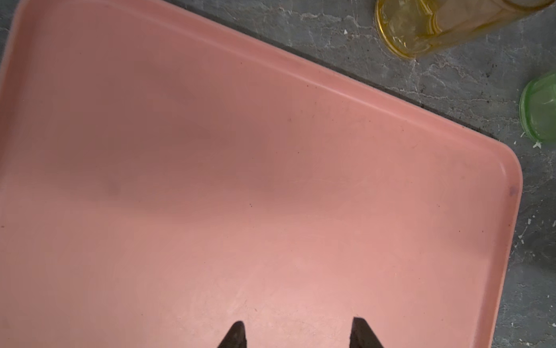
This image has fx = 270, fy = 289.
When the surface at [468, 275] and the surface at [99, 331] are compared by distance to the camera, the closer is the surface at [99, 331].
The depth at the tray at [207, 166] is nineteen centimetres.
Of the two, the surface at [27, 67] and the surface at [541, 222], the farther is the surface at [541, 222].
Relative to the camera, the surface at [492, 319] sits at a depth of twenty-three centimetres.
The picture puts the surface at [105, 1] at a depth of eighteen centimetres.
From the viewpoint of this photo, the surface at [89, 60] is eighteen centimetres away.
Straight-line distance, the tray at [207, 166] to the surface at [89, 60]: nine centimetres.
